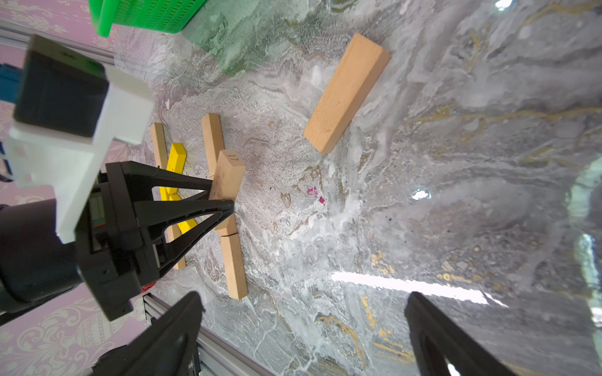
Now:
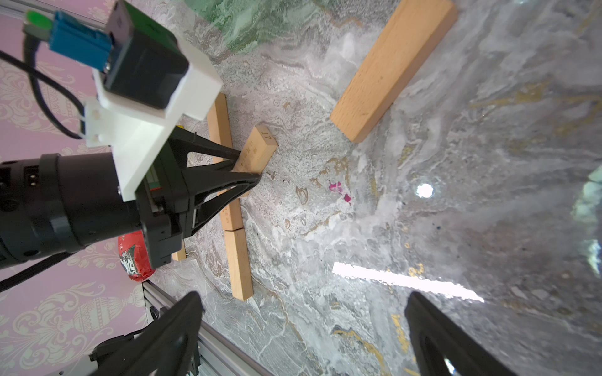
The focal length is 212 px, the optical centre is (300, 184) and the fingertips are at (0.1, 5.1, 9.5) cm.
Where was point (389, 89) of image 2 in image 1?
[344, 111]
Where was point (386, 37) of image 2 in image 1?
[340, 71]
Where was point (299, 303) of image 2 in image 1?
[287, 297]
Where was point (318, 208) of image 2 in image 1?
[299, 210]
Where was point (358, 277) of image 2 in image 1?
[333, 267]
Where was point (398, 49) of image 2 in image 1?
[349, 81]
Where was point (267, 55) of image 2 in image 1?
[254, 81]
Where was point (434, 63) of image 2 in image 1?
[378, 90]
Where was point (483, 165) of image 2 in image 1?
[417, 167]
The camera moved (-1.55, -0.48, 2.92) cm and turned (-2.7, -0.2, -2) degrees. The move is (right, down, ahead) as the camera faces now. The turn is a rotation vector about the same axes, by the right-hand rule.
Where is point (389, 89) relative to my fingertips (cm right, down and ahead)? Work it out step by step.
In image 1: (344, 111)
Lens distortion: small
Corrected for the turn = (344, 111) rotated by (2.7, 0.2, 2) degrees = (348, 101)
Parallax in x = 348 - 389 = -41 px
Pixels from centre = 348 - 300 = 48 px
Depth = (focal length · move right - pixels from centre · move ahead) / parallax = (212 · (-1.55) - 48 · 2.92) / (-41) = (-328.6 - 140.16) / (-41) = -468.76 / (-41) = 11.4 cm
Right of the camera ≈ 4.8 cm
Down from the camera ≈ -4.8 cm
Offset = (right, down, depth) - fingertips = (4.8, -4.8, 11.4) - (0.1, 5.1, 9.5) = (4.7, -9.9, 1.9) cm
Between the fingers? no
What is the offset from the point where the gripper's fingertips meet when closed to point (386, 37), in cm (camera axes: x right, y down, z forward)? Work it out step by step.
In image 1: (340, 71)
Lens distortion: small
Corrected for the turn = (340, 71) rotated by (2.7, 0.2, 2) degrees = (346, 59)
Parallax in x = 346 - 386 = -40 px
Pixels from centre = 346 - 300 = 46 px
Depth = (focal length · move right - pixels from centre · move ahead) / parallax = (212 · (-1.55) - 46 · 2.92) / (-40) = (-328.6 - 134.32) / (-40) = -462.92 / (-40) = 11.6 cm
Right of the camera ≈ 4.7 cm
Down from the camera ≈ -7.5 cm
Offset = (right, down, depth) - fingertips = (4.7, -7.5, 11.6) - (0.1, 5.1, 9.5) = (4.6, -12.6, 2.1) cm
Between the fingers? no
